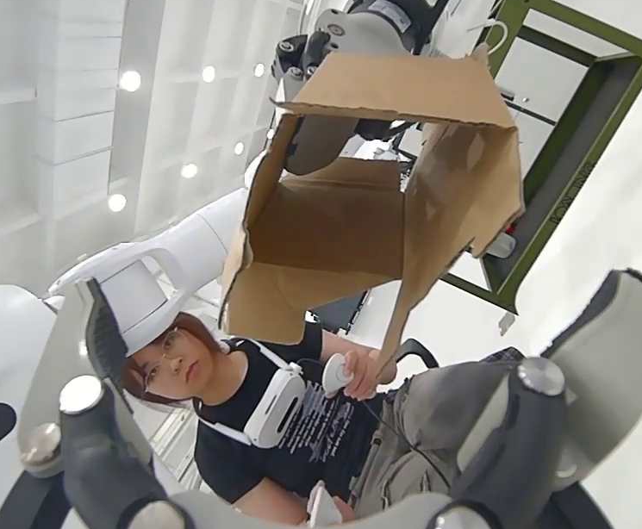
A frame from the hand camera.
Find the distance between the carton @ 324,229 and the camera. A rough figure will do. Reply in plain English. I'd estimate 213 millimeters.
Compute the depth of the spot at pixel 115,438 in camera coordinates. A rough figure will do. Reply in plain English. 72 millimeters or so.
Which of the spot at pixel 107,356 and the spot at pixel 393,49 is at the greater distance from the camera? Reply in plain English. The spot at pixel 393,49 is further.
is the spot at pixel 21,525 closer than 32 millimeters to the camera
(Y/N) N
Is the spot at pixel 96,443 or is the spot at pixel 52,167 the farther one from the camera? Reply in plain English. The spot at pixel 52,167.
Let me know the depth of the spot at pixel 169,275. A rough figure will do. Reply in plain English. Roughly 504 millimeters from the viewpoint.
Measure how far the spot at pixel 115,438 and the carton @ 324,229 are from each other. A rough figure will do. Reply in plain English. Around 153 millimeters, point to point.
